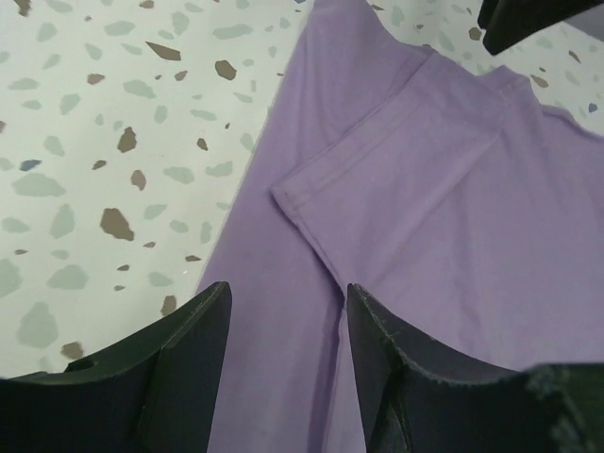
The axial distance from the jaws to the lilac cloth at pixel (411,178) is 5.4in.
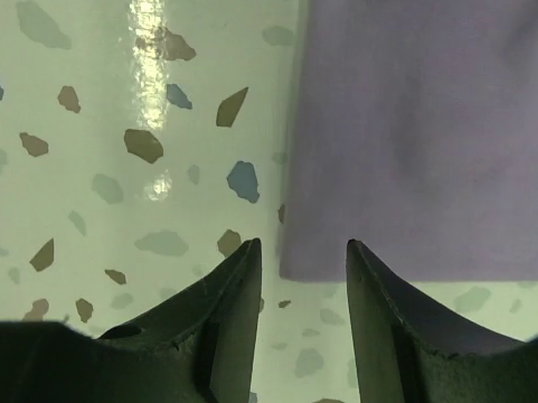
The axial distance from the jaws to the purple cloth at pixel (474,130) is 2.2in.
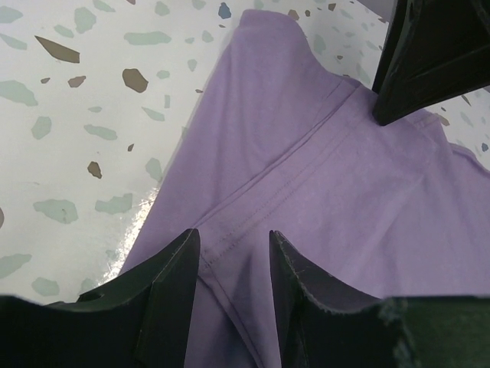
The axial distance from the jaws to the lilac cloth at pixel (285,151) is 3.1in.
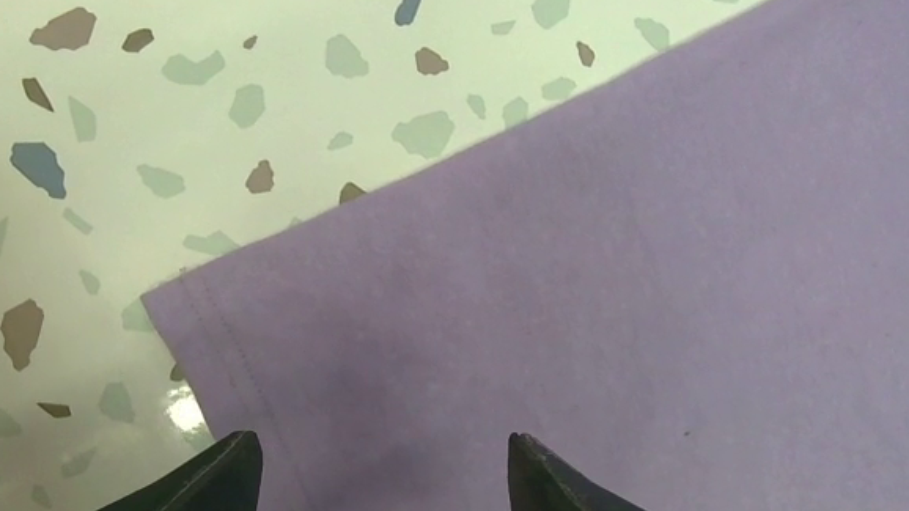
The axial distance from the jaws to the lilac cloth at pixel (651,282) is 2.8in.
